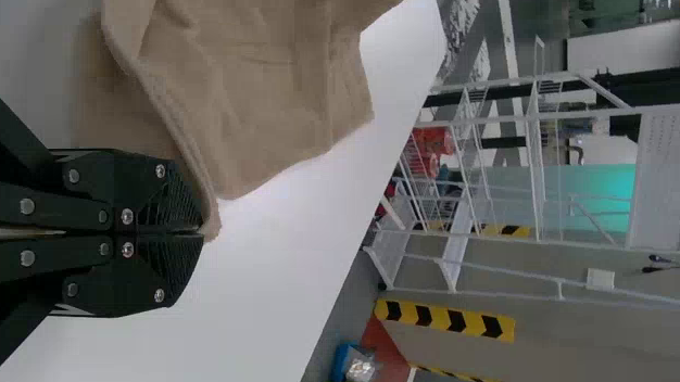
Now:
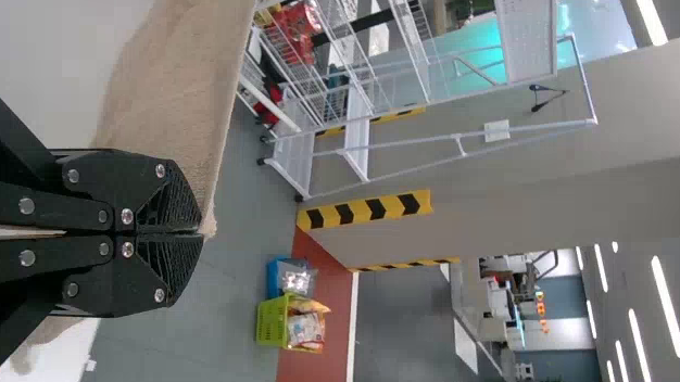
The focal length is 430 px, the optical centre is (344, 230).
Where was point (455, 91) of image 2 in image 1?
[564, 227]
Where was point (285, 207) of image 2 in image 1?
[367, 294]
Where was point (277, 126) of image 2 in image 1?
[383, 219]
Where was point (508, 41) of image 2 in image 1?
[639, 212]
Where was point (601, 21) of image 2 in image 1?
out of view
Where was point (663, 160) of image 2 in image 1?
out of view
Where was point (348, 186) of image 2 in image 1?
[433, 290]
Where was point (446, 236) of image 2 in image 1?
[520, 367]
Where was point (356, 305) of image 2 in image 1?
out of view
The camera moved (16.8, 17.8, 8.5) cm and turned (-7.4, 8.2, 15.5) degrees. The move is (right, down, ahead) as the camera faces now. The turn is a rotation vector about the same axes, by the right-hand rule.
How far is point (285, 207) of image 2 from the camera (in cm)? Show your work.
Match in image 1: (367, 294)
Lens distortion: small
Corrected for the turn = (367, 294) rotated by (7.4, -8.2, -15.5) degrees = (315, 238)
Disparity in y = 238 - 207 = 31 px
Pixels from centre = 238 - 230 = 8 px
Depth = (focal length × move down - pixels from centre × move ahead) / disparity = (430 × 17.8 - 8 × 8.5) / 31 = (7654 - 68) / 31 = 7586 / 31 = 244.7 cm
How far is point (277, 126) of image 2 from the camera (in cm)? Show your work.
Match in image 1: (383, 219)
Lens distortion: small
Corrected for the turn = (383, 219) rotated by (7.4, -8.2, -15.5) degrees = (310, 162)
Disparity in y = 162 - 126 = 36 px
Pixels from centre = 162 - 230 = -68 px
Depth = (focal length × move down - pixels from centre × move ahead) / disparity = (430 × 17.8 - (-68) × 8.5) / 36 = (7654 - (-578)) / 36 = 8232 / 36 = 228.7 cm
